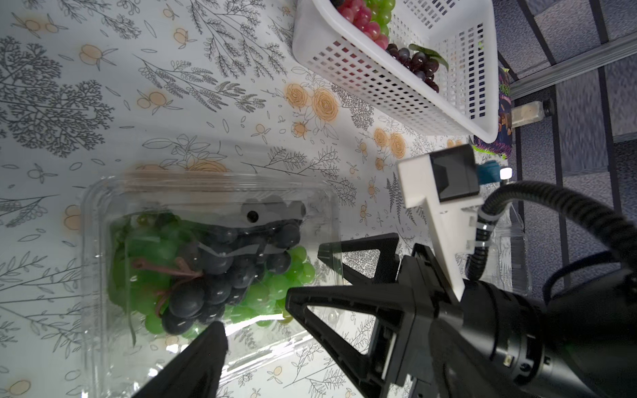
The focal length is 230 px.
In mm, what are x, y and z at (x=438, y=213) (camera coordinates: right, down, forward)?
(76, 8, 143)

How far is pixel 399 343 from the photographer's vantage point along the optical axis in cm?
11.8

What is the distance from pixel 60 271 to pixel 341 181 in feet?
0.855

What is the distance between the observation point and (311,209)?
27.6 centimetres

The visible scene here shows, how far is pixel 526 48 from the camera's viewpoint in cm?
59.4

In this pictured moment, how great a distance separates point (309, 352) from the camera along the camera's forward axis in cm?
25.9

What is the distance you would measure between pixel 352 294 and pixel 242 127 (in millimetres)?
188

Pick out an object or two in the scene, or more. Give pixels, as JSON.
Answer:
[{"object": "clear clamshell container", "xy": [100, 223]}]

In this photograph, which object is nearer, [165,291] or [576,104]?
[165,291]

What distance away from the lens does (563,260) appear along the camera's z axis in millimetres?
570

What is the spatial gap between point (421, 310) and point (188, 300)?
5.54 inches

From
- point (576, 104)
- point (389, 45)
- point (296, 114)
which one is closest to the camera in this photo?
point (296, 114)

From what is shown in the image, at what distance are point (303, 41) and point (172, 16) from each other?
0.393 ft

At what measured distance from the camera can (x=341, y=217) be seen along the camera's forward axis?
301 millimetres

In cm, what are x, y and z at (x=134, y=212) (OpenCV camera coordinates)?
(-14.5, 1.0, 18.6)

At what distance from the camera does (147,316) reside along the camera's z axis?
0.157m

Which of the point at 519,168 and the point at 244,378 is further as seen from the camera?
the point at 519,168

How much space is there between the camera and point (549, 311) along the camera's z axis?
0.142 m
